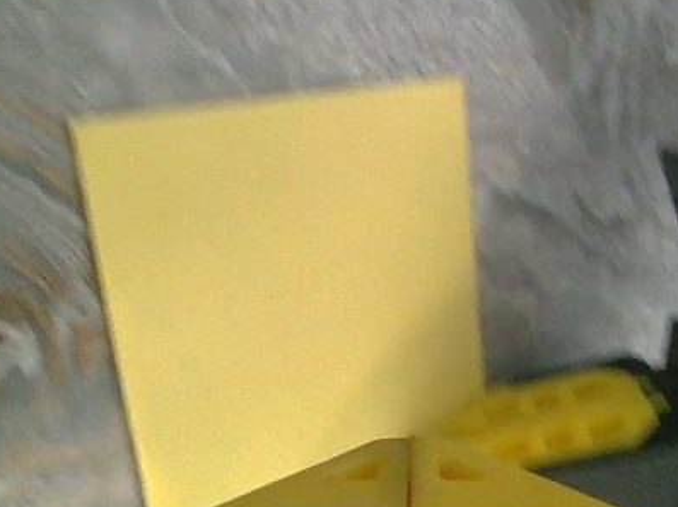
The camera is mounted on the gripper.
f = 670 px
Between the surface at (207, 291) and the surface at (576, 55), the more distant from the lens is the surface at (576, 55).
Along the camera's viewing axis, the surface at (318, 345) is 6.1 in out.
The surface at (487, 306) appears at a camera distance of 7.5 in.
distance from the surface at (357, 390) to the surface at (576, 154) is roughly 4.1 in
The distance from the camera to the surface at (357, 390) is 6.5 in.
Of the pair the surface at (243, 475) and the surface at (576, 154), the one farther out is the surface at (576, 154).
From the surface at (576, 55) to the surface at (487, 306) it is 3.3 in.
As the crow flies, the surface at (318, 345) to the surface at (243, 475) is 1.3 in.
